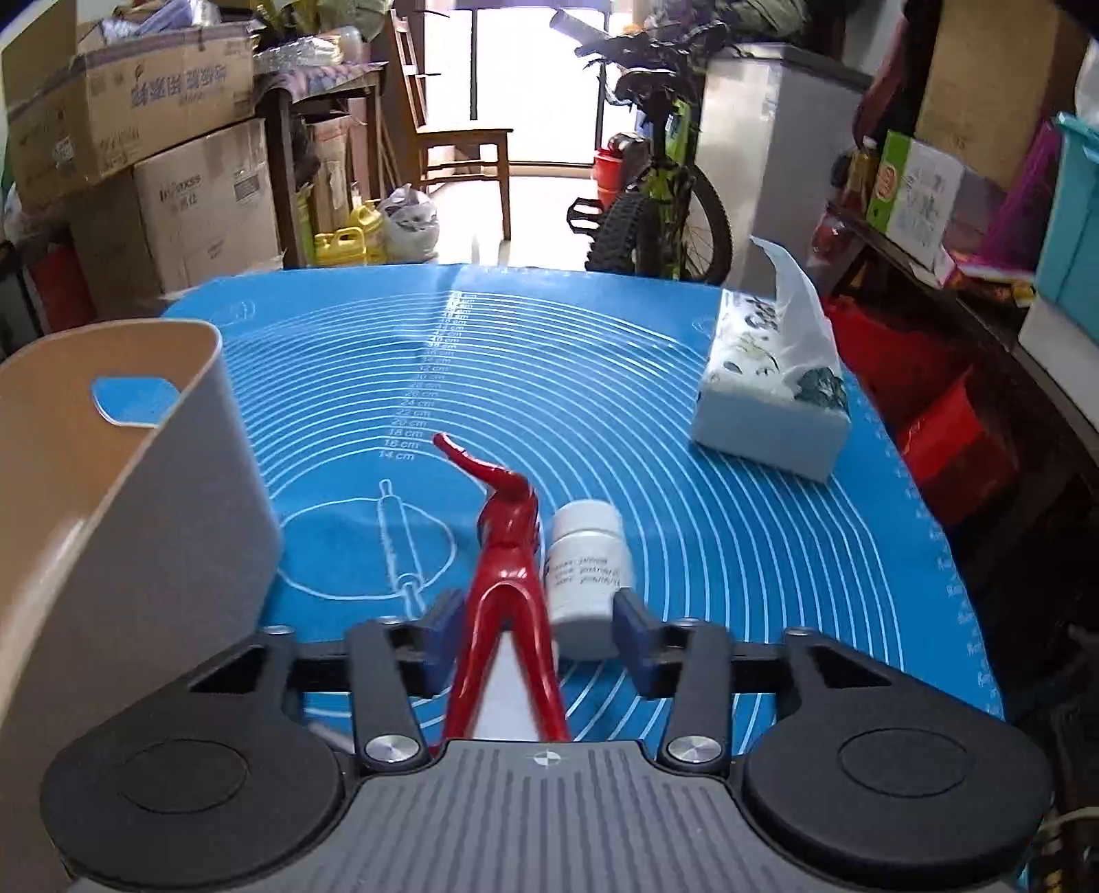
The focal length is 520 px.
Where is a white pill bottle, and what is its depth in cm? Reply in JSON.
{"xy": [586, 571], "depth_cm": 20.2}
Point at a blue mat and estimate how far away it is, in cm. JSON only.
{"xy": [619, 357], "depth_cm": 37.6}
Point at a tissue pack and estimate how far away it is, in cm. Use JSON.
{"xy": [773, 397], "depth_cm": 26.7}
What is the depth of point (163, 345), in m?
0.178
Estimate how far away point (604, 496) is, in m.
0.279
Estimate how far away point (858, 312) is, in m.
0.883
